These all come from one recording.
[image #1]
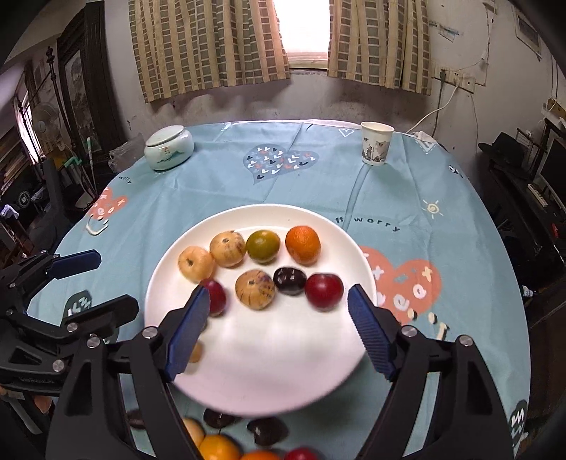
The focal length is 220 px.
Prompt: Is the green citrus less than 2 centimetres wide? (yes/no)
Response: no

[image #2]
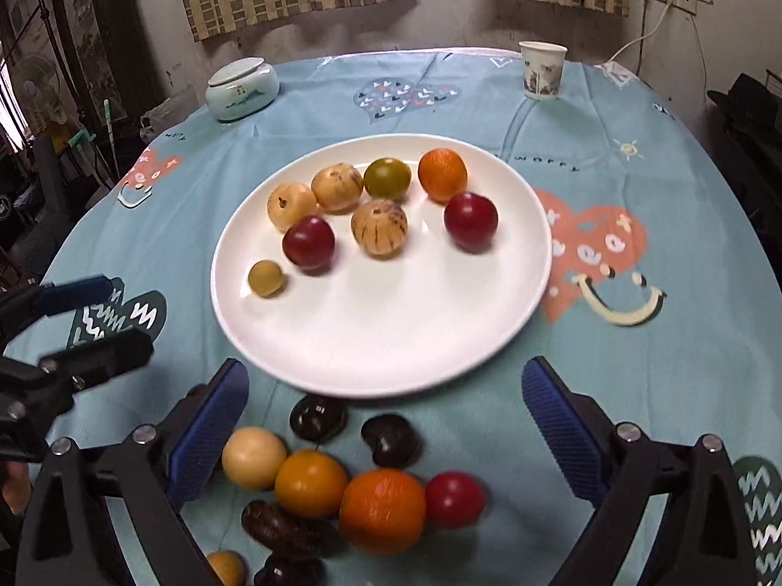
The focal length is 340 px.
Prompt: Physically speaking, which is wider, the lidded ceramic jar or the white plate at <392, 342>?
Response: the white plate

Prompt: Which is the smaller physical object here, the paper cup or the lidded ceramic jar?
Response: the paper cup

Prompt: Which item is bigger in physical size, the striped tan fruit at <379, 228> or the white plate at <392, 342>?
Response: the white plate

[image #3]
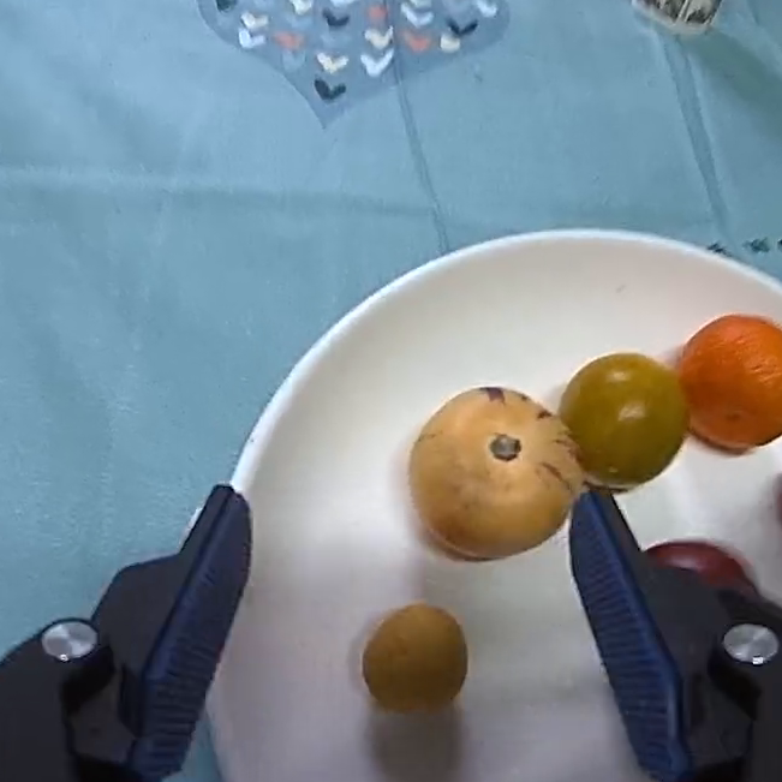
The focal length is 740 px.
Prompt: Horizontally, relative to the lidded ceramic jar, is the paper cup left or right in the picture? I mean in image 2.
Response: right

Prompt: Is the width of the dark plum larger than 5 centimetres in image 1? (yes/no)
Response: no

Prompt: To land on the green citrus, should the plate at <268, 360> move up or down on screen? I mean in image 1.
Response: up

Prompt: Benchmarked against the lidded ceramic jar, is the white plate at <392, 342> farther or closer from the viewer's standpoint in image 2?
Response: closer

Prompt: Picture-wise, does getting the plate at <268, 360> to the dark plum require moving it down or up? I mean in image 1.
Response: up

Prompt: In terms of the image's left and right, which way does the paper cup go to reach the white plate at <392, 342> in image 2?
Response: left

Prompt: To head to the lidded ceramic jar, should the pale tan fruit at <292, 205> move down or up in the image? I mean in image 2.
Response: up

